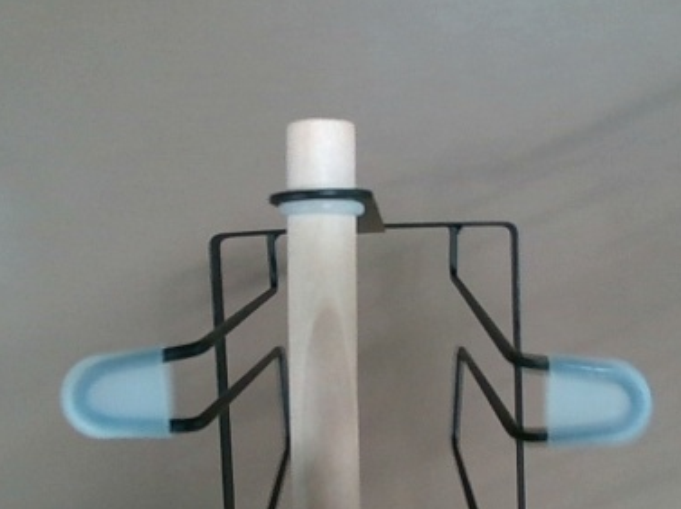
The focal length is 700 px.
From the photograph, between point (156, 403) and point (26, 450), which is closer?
point (156, 403)

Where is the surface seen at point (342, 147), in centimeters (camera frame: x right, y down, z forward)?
(0.0, -2.0, 13.5)

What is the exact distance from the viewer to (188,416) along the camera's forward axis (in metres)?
0.437

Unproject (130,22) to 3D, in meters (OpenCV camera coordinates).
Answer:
(-0.112, -0.125, 0.389)

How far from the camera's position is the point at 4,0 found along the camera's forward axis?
1.270 ft

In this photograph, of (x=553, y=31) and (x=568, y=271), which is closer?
(x=553, y=31)

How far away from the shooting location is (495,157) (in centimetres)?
40.2

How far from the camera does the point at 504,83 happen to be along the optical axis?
393 mm

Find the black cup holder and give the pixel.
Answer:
[497,405]

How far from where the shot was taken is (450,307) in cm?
42.0

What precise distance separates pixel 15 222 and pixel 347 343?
1.102 ft

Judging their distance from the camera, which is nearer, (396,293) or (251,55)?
(251,55)

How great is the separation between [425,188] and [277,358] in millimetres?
135

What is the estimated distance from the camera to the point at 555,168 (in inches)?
15.85

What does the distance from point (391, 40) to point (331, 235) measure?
28.1 cm

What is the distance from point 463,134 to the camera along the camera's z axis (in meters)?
0.399

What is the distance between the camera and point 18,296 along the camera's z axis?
421 mm

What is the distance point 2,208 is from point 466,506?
33.8cm
